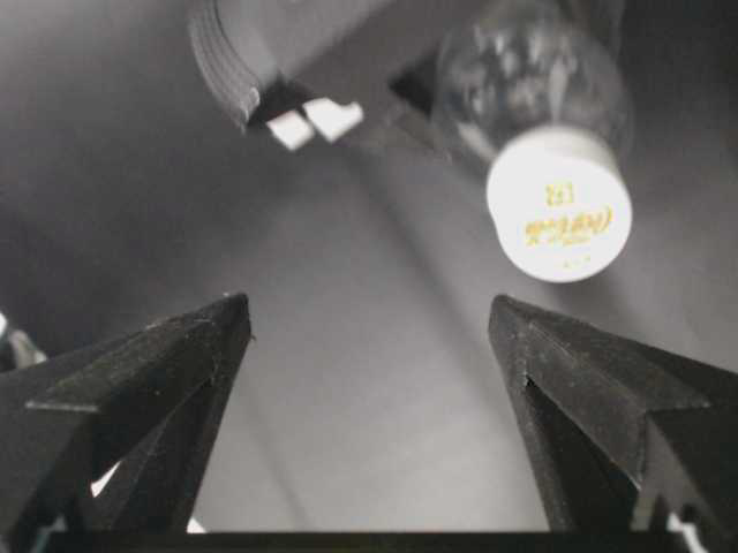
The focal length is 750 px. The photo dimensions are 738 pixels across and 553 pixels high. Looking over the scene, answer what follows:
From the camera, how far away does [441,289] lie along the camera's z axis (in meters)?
0.373

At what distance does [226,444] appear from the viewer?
1.424 ft

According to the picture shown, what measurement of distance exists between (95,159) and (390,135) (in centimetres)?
17.4

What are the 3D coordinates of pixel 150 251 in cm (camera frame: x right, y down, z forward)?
(-10.9, -1.8, 38.2)

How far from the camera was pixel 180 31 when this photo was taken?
1.086ft

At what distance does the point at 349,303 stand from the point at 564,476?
0.259m

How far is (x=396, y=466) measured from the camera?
428 millimetres

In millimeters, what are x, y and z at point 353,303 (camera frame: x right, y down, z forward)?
(-6, 8, 382)

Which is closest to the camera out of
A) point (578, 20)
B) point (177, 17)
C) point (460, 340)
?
point (578, 20)

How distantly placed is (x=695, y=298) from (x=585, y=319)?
0.052 meters

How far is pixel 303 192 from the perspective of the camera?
35.9 cm

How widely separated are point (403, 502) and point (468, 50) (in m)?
0.292

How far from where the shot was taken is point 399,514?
1.458ft

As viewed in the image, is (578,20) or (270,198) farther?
(270,198)

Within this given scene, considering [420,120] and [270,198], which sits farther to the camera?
[270,198]

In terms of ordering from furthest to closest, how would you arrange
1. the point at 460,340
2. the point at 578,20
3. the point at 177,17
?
1. the point at 460,340
2. the point at 177,17
3. the point at 578,20

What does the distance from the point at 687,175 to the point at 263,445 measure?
0.870ft

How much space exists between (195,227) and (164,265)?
29 mm

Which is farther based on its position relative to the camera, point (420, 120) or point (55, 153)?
point (55, 153)

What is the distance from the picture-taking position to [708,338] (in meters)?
0.369

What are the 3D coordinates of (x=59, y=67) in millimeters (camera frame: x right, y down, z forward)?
(-140, -101, 344)

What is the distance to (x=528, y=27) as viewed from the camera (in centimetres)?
21.9

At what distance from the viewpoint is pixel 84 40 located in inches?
13.30
